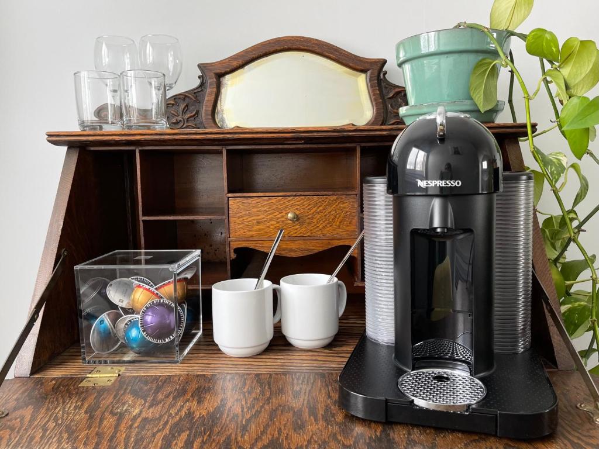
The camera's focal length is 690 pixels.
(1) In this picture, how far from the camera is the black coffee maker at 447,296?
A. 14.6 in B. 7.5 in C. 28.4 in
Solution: C
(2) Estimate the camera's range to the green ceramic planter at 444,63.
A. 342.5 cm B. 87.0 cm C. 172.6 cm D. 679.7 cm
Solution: B
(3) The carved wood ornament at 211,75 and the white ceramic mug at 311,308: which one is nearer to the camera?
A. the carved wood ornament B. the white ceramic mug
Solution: B
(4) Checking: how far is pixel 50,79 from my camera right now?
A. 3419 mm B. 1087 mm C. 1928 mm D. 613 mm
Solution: B
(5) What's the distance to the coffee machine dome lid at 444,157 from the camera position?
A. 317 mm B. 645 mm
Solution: B
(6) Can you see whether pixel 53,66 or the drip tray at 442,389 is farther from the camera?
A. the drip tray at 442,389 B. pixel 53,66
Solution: B
